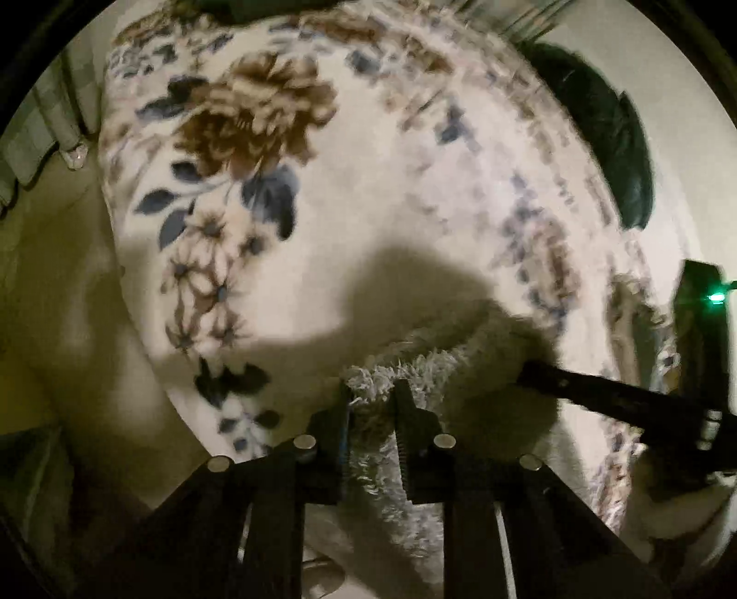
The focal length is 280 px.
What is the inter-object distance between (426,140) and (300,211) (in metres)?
0.15

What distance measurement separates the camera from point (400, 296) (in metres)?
0.20

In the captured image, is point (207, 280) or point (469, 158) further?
point (469, 158)

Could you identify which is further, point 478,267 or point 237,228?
point 478,267

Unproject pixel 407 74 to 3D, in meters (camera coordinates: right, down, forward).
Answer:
(0.047, -0.284, 0.247)

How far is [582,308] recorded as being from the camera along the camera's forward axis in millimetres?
328

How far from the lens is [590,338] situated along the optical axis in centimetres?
33.0

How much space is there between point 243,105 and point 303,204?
113mm

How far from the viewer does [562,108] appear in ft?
2.30

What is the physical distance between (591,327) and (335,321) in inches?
15.74

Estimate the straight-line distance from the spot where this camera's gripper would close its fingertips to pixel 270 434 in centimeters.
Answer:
8.3

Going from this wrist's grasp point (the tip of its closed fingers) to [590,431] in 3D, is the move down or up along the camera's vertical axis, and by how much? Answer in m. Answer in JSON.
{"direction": "down", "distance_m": 0.147}

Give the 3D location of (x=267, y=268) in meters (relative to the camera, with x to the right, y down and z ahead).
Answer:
(-0.063, -0.027, 0.168)

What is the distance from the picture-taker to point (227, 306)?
157 mm

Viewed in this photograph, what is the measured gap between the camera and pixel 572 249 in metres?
0.34

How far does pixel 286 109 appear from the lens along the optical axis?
181 mm

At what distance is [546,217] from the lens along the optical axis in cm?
31.5

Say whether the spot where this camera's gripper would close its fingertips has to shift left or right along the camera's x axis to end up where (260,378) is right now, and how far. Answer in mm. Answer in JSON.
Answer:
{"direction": "left", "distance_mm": 66}

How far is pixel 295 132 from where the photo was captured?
7.20 inches

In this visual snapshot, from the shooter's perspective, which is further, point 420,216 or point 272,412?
point 420,216

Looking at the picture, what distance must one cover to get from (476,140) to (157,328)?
1.178ft

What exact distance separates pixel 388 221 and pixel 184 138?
17.6 cm

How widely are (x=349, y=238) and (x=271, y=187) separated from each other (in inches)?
2.65

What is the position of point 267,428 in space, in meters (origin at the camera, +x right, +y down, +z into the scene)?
(-0.065, 0.075, 0.162)

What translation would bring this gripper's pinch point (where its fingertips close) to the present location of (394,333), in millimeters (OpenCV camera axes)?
(18, -20, 62)
